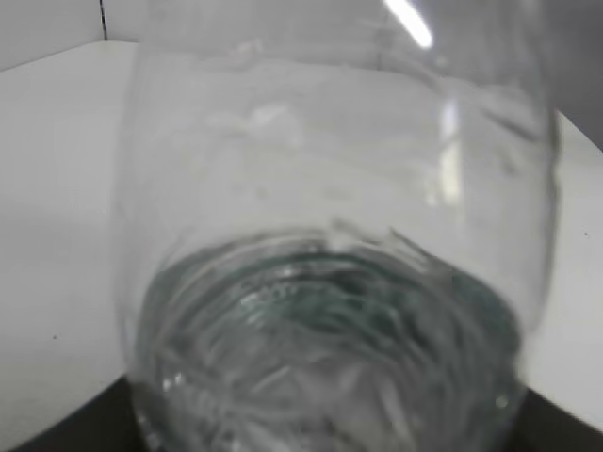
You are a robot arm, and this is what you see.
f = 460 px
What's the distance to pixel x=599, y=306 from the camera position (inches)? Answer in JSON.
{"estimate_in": 8.2}
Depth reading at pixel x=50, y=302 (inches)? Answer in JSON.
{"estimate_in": 7.0}
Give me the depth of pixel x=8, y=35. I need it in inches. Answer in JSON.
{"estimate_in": 18.9}
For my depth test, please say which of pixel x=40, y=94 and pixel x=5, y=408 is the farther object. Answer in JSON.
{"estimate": "pixel x=40, y=94"}
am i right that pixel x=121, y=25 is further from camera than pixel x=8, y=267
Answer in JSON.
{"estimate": true}
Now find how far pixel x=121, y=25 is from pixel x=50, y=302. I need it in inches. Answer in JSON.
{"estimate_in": 21.9}
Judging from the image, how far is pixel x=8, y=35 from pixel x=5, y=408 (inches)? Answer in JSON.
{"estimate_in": 18.4}
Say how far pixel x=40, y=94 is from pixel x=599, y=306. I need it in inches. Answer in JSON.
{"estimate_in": 17.7}
